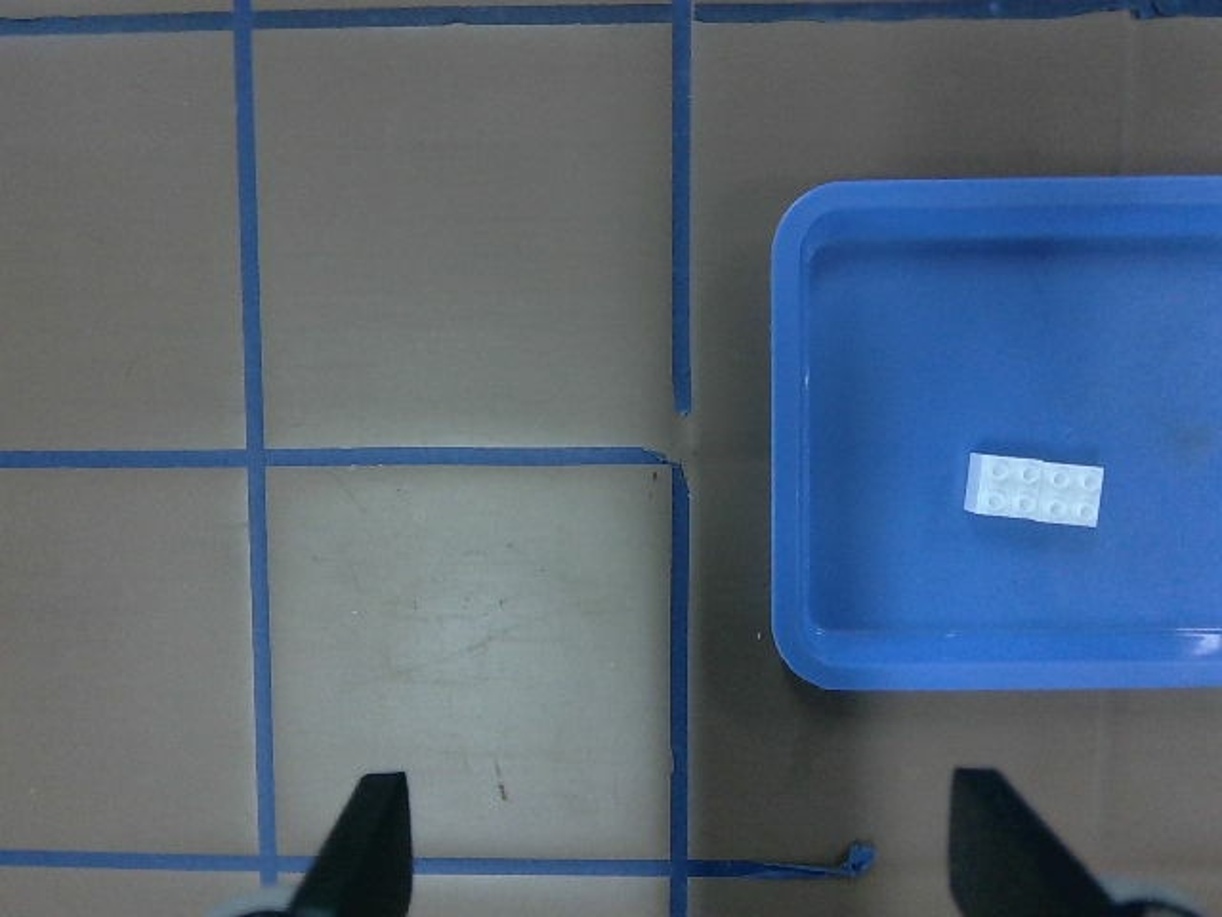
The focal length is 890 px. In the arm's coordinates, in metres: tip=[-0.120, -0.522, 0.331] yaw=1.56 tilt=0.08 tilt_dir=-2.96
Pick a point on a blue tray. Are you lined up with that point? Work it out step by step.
Blue tray: pixel (1024, 316)
Where the gripper would land: (653, 544)
Error right in the image ≈ 0.206 m
Error up in the image ≈ 0.122 m
Image right, in the arm's axes = (cos(yaw), sin(yaw)) = (cos(1.56), sin(1.56)) = (0.011, 1.000)
Image up, in the arm's axes = (-sin(yaw), cos(yaw)) = (-1.000, 0.011)
Move = error right * image right + error up * image up = 0.206 * (0.011, 1.000) + 0.122 * (-1.000, 0.011) = (-0.120, 0.207) m
Target = tip + move = (-0.120, -0.522) + (-0.120, 0.207) = (-0.240, -0.315) m
Distance to move = sqrt((-0.120)^2 + 0.207^2) = 0.239 m
Lined up (within 0.02 m)? 0.239 >= 0.02, so no
